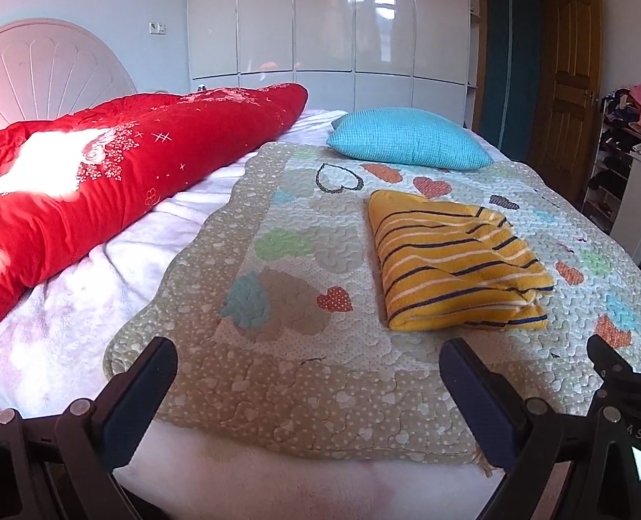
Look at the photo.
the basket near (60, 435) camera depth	Not in frame.
